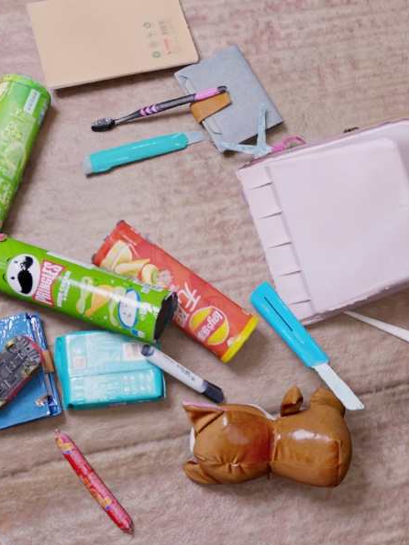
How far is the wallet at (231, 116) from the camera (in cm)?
113.8
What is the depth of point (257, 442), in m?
0.935
